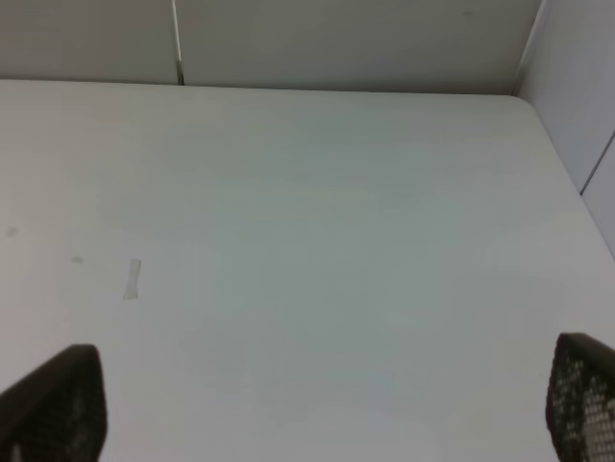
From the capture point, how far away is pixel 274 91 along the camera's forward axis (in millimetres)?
688

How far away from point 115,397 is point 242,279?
0.436 ft

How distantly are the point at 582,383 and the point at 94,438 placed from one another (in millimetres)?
87

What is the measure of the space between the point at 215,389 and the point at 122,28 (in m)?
0.44

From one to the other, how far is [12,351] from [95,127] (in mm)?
273

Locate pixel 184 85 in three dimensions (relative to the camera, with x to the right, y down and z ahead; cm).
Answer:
(-15.2, -17.9, 71.3)

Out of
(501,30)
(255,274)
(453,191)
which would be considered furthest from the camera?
(501,30)

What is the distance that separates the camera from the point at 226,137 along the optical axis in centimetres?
61.8

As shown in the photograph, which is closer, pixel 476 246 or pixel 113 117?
pixel 476 246

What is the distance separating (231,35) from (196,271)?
1.046 feet

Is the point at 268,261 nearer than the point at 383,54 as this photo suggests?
Yes

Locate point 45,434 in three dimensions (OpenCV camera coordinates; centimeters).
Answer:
(-4.0, 3.1, 9.0)

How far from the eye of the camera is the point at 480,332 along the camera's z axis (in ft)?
1.51

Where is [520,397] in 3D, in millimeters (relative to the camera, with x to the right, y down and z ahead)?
(150, 118, 421)

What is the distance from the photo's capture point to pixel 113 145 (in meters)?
0.59

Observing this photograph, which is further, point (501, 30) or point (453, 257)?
point (501, 30)

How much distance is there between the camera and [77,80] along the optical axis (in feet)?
2.28

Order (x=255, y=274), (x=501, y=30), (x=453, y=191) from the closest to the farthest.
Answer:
(x=255, y=274) → (x=453, y=191) → (x=501, y=30)

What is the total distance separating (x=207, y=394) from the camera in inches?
16.04

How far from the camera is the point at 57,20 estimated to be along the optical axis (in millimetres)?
645

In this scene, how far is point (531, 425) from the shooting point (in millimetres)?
407

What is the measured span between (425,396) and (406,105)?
378mm

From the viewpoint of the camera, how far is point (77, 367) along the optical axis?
0.10 metres
